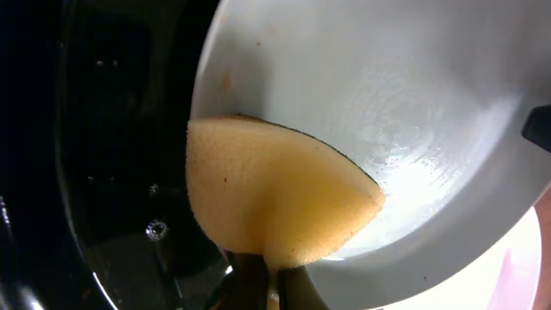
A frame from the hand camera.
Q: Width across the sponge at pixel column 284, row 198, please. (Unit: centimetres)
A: 5.0
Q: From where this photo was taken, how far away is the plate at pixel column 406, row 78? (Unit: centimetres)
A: 13.0
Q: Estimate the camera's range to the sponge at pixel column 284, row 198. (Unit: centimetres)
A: 7.5
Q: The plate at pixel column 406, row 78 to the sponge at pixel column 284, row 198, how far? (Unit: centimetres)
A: 9.3
